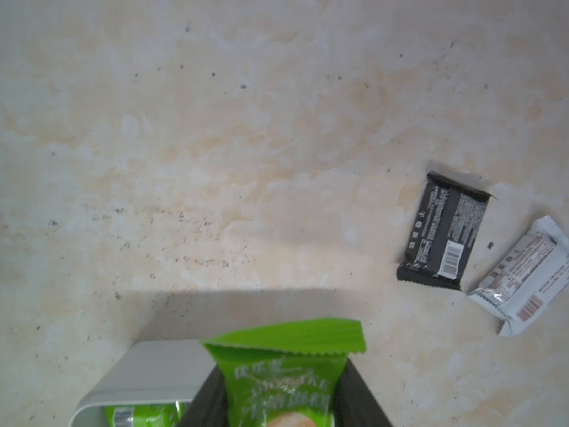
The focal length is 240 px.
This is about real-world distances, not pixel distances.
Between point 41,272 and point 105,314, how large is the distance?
58 mm

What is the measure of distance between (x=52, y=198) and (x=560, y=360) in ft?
1.477

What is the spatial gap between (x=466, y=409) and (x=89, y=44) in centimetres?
41.8

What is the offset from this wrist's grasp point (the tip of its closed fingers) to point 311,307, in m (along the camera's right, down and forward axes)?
(0.022, 0.020, 0.106)

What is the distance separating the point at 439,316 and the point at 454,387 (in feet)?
0.221

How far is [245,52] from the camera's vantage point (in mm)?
178

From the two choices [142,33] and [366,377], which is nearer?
[142,33]

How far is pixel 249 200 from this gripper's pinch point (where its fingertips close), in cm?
11.8

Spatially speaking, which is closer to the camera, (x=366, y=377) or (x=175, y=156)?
(x=175, y=156)

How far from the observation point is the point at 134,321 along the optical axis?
197 mm

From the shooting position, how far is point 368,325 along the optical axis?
20.2cm

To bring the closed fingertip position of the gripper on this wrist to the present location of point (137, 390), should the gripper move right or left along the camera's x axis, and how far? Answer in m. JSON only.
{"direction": "left", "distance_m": 0.095}

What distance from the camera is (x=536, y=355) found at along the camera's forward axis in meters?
0.210

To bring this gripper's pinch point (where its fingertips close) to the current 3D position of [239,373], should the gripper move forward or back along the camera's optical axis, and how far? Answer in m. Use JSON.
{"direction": "back", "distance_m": 0.023}

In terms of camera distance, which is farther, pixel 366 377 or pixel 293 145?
pixel 366 377

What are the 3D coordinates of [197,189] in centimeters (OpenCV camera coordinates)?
(-6.7, -1.7, 18.7)

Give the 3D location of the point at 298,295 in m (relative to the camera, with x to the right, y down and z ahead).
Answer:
(0.012, 0.064, 0.198)

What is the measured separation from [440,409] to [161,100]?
0.341 metres

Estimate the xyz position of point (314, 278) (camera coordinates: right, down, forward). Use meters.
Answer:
(0.024, 0.050, 0.197)

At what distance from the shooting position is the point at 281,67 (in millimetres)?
179

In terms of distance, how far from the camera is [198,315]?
0.198 metres

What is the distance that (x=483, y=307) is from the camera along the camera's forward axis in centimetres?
20.3

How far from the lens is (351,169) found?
0.188m

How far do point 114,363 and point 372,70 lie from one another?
0.998ft

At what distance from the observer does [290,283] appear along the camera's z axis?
7.74 inches
